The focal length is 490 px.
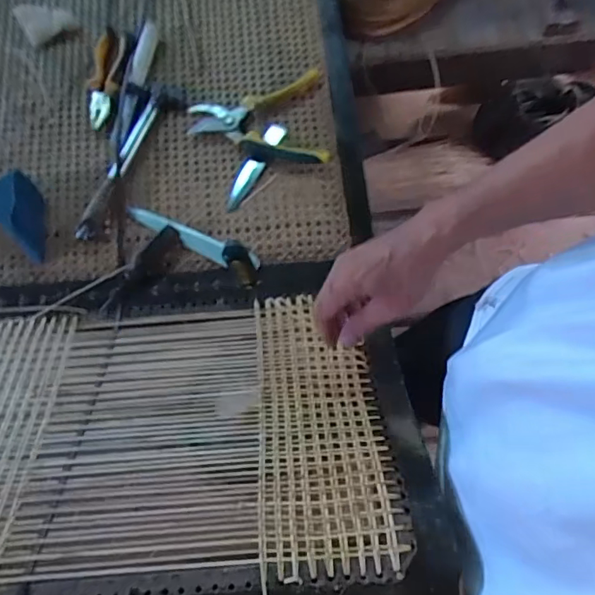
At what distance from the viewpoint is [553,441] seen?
0.884 ft

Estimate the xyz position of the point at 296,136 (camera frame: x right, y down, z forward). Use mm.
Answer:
(-1, -211, 644)

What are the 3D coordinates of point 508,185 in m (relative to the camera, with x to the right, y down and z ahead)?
(0.163, -0.086, 0.379)

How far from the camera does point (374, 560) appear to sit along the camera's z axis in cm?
37.9

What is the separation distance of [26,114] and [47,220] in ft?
0.542

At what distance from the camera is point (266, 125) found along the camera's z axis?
2.111ft

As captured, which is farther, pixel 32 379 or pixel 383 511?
pixel 32 379

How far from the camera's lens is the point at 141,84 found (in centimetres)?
66.8

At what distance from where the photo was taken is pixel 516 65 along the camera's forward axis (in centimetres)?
81.8

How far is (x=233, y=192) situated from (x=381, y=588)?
0.460m

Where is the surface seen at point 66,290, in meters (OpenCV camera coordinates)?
(-0.278, -0.009, 0.593)

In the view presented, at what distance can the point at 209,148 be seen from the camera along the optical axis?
0.646 metres

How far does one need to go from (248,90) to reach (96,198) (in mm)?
249

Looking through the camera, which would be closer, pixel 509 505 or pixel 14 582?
pixel 509 505

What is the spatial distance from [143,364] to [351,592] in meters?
0.307

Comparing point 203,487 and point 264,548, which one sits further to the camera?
point 203,487

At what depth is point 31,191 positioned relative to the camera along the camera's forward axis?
2.038ft

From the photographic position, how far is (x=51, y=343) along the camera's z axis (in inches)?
21.96

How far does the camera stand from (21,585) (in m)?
0.380

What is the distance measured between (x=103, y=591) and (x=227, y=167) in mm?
479

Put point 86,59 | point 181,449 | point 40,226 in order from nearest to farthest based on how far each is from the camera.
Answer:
point 181,449
point 40,226
point 86,59

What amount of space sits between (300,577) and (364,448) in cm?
12.3

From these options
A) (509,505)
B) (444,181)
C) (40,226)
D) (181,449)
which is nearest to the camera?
(509,505)
